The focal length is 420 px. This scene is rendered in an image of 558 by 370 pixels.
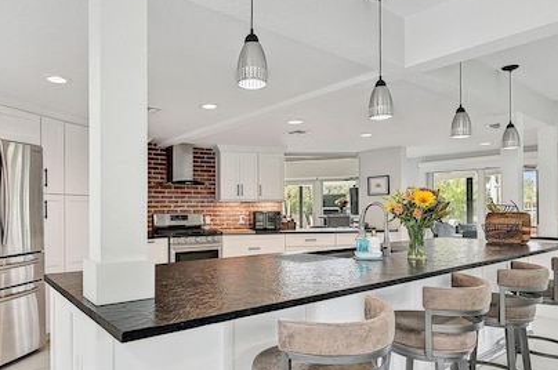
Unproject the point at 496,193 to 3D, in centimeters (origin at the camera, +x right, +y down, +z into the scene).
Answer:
(398, 19, 815)

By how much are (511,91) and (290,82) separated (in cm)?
226

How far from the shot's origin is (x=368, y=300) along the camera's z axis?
173 centimetres

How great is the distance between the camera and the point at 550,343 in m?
3.91

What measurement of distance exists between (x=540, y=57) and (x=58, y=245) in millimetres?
4472

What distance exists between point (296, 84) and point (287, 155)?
3.99 meters

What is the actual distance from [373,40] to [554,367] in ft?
9.13

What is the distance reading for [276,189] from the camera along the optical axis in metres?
6.55

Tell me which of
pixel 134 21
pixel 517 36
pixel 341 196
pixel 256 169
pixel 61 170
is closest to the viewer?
pixel 134 21

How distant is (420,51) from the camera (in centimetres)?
275

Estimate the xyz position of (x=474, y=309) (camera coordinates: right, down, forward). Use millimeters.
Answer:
(856, 558, 1911)

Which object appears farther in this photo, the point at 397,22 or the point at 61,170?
the point at 61,170

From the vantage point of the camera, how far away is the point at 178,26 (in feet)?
7.45

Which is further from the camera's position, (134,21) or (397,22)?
(397,22)

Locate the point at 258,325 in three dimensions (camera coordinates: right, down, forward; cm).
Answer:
(-9, 62, 182)

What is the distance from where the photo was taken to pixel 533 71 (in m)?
3.97

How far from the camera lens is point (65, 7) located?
197cm

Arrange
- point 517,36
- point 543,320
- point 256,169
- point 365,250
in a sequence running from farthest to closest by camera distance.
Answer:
point 256,169 > point 543,320 > point 365,250 > point 517,36

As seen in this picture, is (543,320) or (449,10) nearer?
(449,10)

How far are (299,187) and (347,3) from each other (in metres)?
6.19

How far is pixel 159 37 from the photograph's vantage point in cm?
240

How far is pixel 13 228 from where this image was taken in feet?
10.3

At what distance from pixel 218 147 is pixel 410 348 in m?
4.66
